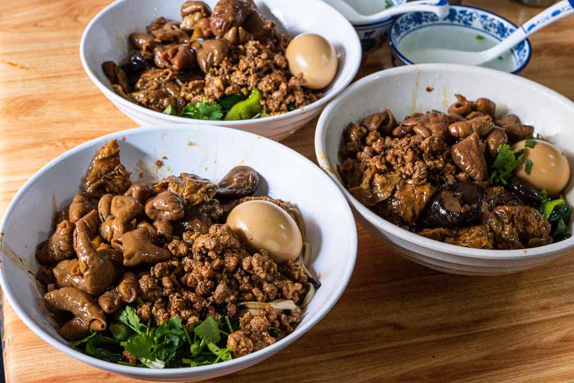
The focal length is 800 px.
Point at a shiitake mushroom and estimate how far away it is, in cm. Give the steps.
Position in the image: (455, 205)
Opposite edges: (426, 220), (481, 193)
Size in the image = sqrt((481 - 426)^2 + (220 - 193)^2) = 61 px
Physical size ≈ 4.3 cm
Distance from the camera = focal length * physical size / size in the image = 800 * 4.3 / 61 = 56.4 cm
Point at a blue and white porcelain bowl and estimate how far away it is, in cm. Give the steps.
Position in the image: (457, 36)
Opposite edges: (390, 30), (530, 43)
Size in the image = sqrt((530 - 390)^2 + (43 - 30)^2) = 141 px
Physical size ≈ 13.6 cm
Distance from the camera = focal length * physical size / size in the image = 800 * 13.6 / 141 = 77.2 cm
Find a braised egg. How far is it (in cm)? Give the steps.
Position in the image: (266, 229)
Opposite edges: (233, 209), (300, 250)
Size in the image = sqrt((300 - 233)^2 + (250 - 209)^2) = 79 px
Physical size ≈ 5.2 cm
Distance from the camera = focal length * physical size / size in the image = 800 * 5.2 / 79 = 52.7 cm
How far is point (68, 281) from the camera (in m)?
0.494
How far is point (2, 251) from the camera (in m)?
0.484
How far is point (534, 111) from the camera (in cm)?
65.7
